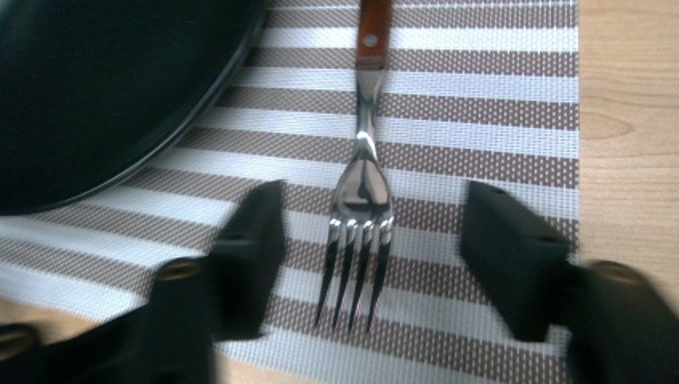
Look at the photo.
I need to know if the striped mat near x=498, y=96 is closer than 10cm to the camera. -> Nope.
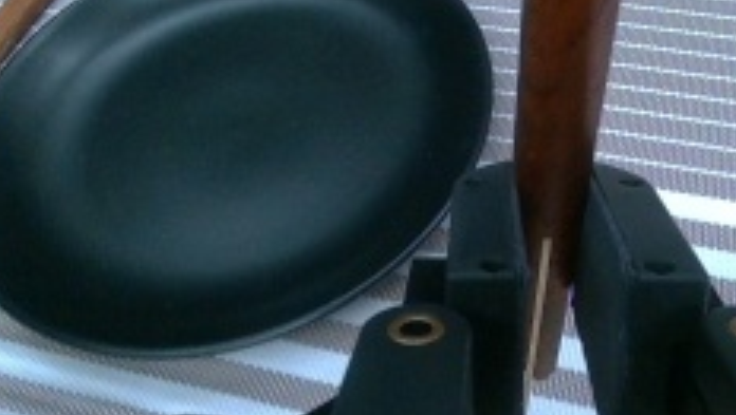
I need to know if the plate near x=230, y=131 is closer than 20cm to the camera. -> Nope.
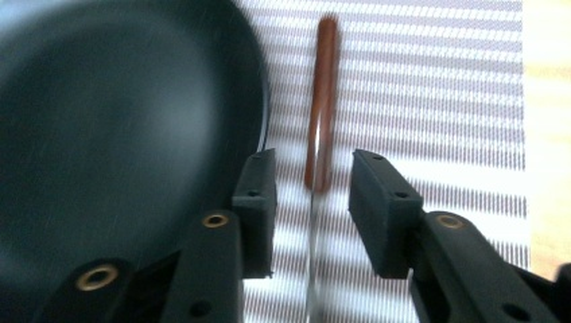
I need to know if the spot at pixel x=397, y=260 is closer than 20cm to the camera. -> Yep.
